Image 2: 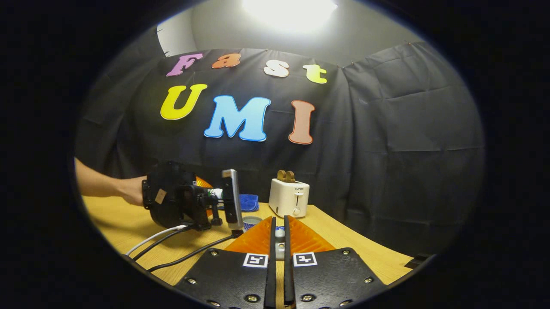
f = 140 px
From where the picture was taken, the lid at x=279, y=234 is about 9.9cm away.
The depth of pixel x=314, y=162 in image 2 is 78.9cm.
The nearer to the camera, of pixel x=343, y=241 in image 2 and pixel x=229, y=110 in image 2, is pixel x=343, y=241 in image 2.
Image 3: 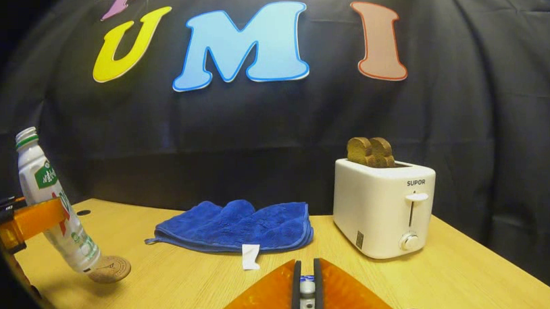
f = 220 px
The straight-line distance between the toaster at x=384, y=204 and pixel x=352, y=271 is 12.5cm.
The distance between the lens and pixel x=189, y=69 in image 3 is 51.3cm.
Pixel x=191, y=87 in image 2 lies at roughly 67.9cm from the camera.
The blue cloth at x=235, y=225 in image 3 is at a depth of 37.5cm.
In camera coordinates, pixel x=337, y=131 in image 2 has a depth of 78.1cm.
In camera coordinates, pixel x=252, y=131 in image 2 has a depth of 73.9cm.
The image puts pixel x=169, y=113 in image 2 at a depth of 62.5cm.
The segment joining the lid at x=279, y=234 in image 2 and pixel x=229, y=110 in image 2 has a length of 79.6cm.
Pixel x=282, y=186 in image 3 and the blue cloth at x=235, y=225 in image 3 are 18.7cm apart.
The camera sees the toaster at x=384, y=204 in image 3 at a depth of 26.8cm.
